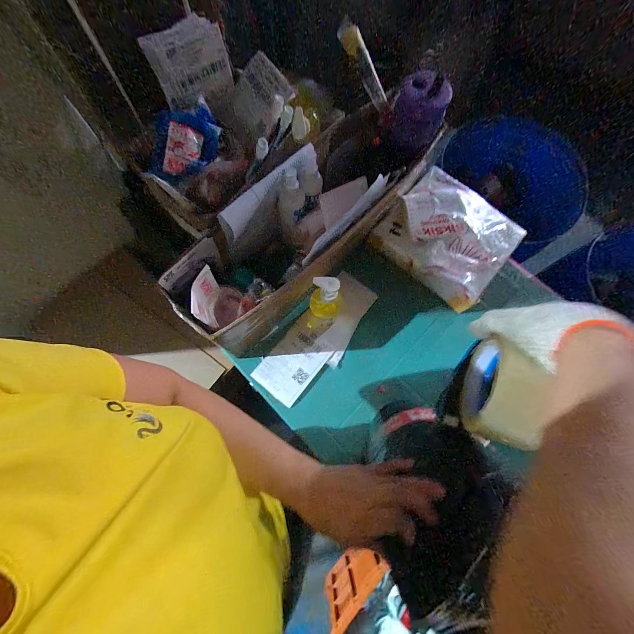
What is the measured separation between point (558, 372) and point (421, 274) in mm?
375

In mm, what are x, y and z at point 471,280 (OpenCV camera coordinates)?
(315, -74, 559)

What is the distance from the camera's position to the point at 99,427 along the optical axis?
17.8cm

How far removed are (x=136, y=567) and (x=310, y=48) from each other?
580 millimetres

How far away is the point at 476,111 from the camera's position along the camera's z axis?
0.513 m

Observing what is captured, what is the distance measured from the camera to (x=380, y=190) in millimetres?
485

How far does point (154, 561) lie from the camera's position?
0.502ft

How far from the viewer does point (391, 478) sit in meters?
0.288

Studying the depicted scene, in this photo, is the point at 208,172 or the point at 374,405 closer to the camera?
the point at 208,172

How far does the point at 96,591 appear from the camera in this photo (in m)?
0.129

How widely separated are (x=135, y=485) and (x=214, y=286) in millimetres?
326

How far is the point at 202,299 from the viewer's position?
442mm

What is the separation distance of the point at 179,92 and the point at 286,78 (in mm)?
162

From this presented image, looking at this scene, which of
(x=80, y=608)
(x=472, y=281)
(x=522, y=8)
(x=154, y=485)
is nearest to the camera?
(x=80, y=608)

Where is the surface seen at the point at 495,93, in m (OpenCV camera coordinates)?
(0.316, -0.396, 0.485)

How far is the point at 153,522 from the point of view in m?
0.165

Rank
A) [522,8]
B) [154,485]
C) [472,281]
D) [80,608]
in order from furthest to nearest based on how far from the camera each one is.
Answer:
[472,281], [522,8], [154,485], [80,608]

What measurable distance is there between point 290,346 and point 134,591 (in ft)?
1.401

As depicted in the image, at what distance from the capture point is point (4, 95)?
1.241ft

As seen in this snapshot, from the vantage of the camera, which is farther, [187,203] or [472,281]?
[472,281]

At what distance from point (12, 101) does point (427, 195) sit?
27.44 inches

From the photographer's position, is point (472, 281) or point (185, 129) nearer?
point (185, 129)

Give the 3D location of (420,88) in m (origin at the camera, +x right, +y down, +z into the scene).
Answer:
(0.176, -0.388, 0.466)
